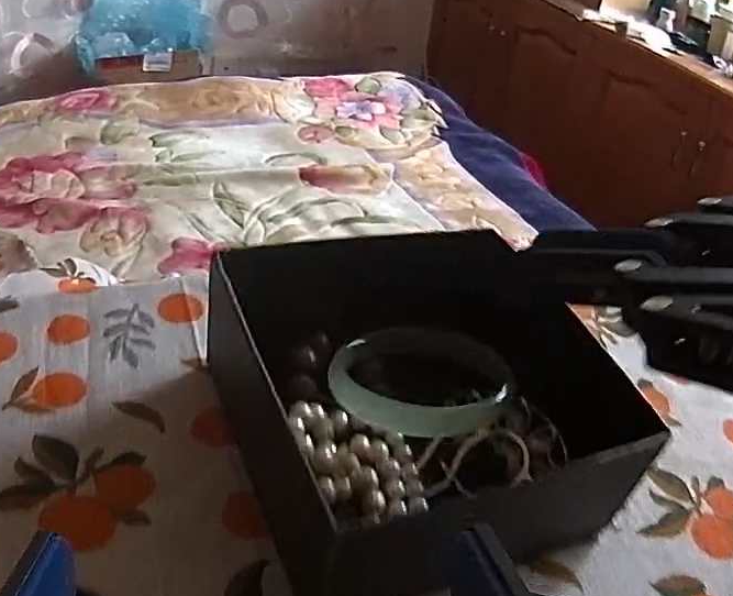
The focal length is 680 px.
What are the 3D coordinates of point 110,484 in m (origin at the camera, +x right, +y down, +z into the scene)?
(-0.090, 0.065, 0.220)

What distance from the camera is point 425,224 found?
1009mm

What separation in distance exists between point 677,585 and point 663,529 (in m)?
0.03

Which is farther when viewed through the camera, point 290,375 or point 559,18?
point 559,18

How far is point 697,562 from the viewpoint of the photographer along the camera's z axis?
24.0cm

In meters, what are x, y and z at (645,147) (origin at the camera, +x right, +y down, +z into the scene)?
(0.691, -0.375, 1.541)

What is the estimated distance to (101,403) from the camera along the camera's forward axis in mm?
250

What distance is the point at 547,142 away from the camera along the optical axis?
1.85 meters

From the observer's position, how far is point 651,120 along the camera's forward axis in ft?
4.96

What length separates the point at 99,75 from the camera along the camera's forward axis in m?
1.65

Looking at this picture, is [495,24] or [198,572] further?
[495,24]

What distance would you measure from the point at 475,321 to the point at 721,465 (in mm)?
142

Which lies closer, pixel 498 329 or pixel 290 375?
pixel 290 375

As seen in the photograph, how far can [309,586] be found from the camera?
185 mm

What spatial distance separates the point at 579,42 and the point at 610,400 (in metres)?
1.68

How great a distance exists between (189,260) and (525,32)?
1434 mm

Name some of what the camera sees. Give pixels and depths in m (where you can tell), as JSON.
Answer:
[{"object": "jade bangle", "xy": [421, 383]}, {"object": "black box", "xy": [386, 558], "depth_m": 0.177}]

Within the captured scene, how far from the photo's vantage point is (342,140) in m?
1.24
